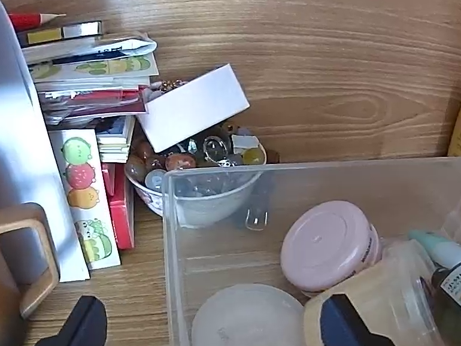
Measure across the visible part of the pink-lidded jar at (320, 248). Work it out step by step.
Real size ≈ 6.0 cm
Opposite edges: (282, 270), (368, 221)
Apparent size = √((368 - 282)² + (270 - 221)²) = 99 px
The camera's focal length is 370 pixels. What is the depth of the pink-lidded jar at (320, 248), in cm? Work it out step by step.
Distance from the camera = focal length · real size / apparent size = 370 · 6.0 / 99 = 22.4 cm
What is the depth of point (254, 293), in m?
0.200
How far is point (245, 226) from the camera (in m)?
0.274
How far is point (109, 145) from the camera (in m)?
0.206
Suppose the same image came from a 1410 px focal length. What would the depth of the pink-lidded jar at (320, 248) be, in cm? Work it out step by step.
Distance from the camera = focal length · real size / apparent size = 1410 · 6.0 / 99 = 85.5 cm
